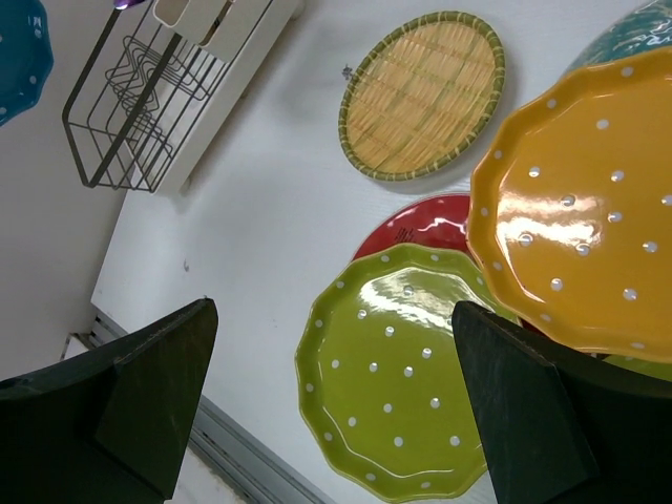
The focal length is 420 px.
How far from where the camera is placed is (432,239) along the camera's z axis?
0.36 m

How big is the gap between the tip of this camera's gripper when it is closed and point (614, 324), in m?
0.20

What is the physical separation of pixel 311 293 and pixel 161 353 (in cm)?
34.9

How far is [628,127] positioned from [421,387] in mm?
229

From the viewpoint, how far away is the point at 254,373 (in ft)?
1.56

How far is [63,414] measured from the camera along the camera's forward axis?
0.07 meters

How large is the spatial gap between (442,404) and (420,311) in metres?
0.07

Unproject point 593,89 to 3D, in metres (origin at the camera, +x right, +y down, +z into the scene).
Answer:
(0.180, -0.111, 0.282)

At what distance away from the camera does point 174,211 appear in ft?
2.20

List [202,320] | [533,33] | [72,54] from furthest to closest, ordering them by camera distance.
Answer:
[72,54], [533,33], [202,320]

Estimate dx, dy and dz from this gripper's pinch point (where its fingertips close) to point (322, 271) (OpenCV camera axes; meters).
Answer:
(-0.010, 0.002, 0.299)

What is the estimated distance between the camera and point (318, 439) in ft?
1.08

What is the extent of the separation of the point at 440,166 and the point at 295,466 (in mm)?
322

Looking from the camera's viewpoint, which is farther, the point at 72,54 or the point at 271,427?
the point at 72,54

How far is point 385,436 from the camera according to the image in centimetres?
31.8

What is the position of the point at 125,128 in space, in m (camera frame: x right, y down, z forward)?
(-0.261, -0.154, 0.518)

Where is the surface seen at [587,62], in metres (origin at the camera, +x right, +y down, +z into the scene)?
(0.190, -0.140, 0.304)

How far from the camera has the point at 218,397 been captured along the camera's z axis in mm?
504

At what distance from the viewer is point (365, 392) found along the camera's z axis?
0.34m

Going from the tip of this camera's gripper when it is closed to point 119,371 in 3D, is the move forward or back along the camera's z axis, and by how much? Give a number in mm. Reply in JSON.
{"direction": "back", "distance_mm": 64}

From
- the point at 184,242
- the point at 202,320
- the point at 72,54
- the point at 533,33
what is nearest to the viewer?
the point at 202,320

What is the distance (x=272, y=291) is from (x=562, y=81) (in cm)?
35.0

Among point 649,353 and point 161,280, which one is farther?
point 161,280

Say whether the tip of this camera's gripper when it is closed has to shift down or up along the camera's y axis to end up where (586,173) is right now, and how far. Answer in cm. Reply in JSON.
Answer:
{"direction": "up", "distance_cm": 7.2}

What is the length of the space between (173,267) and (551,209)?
1.743 feet

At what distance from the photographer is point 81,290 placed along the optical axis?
787 mm

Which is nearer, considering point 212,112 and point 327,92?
point 327,92
